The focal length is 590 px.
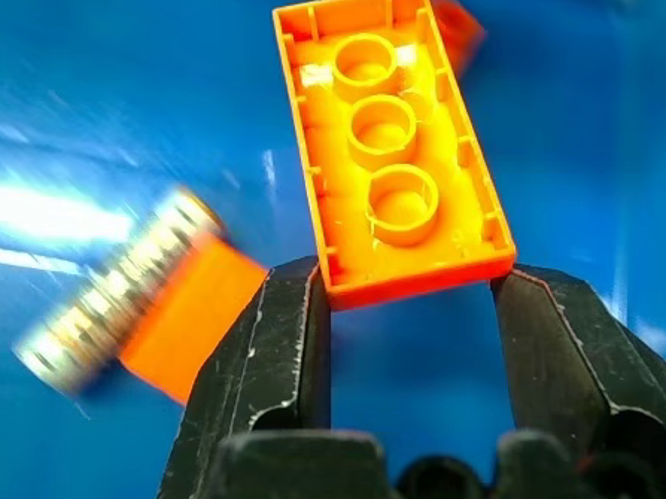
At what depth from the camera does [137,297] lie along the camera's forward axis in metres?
0.115

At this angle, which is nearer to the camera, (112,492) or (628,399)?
(628,399)

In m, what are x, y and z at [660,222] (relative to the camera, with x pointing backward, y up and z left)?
(-0.135, 0.006, -0.078)

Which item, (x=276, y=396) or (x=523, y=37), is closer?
(x=276, y=396)

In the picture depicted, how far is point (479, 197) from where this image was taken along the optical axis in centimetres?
10.5

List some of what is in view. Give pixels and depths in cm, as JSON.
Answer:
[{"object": "long brick", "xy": [389, 134], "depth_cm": 11.3}]

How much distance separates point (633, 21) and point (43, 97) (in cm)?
15.7

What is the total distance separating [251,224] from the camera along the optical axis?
0.128 metres

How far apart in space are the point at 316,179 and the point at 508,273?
0.039 metres

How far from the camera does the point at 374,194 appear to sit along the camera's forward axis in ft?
0.345

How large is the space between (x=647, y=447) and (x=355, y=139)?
7.0 cm

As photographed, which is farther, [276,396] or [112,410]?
[112,410]

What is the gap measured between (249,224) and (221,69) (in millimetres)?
40

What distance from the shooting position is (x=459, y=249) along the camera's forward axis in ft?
0.331

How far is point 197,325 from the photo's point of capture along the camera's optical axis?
0.363 ft

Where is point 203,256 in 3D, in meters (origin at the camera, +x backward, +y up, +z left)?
(-0.112, -0.001, 0.024)

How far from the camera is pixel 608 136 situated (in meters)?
0.159

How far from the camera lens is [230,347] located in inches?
3.05
